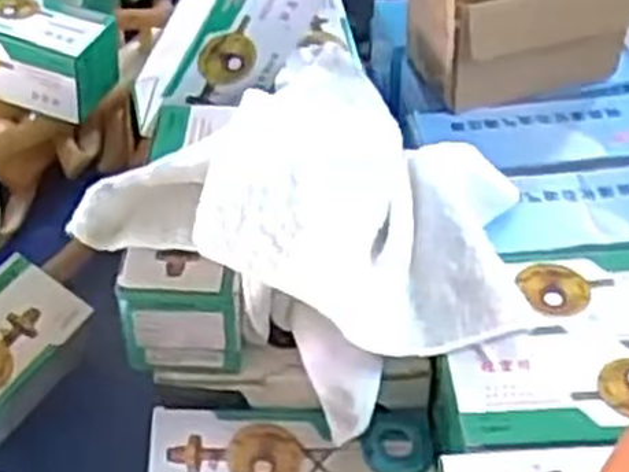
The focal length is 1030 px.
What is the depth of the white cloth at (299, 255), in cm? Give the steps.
Edges: (67, 226), (531, 325)
Actual span ≈ 30.8 cm
Span in pixels = √((531 − 67)² + (325 − 226)²) = 474 px
Distance = focal length × actual span ÷ span in pixels = 1030 × 30.8 ÷ 474 = 66.9 cm
